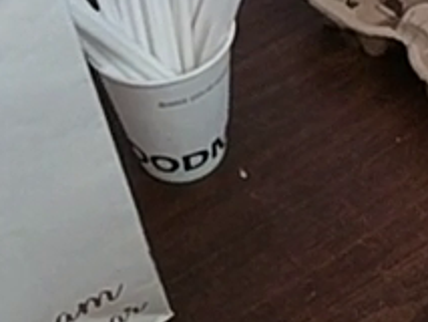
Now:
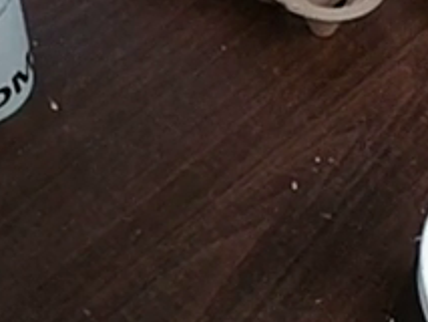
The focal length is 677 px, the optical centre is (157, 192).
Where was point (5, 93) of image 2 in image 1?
[203, 156]
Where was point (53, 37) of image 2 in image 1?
[244, 112]
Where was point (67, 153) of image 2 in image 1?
[252, 217]
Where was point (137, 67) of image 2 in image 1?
[320, 148]
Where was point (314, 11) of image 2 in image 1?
out of view
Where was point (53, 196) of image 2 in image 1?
[237, 253]
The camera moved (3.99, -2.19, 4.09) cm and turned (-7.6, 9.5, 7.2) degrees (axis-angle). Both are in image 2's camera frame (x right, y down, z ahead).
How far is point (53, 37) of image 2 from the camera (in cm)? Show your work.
Match in image 1: (244, 112)
Lens distortion: too large to triangulate
Estimated depth ≈ 43.3 cm
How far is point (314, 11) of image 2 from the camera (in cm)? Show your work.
Match in image 1: out of view, so can't triangulate
Estimated depth ≈ 37.1 cm
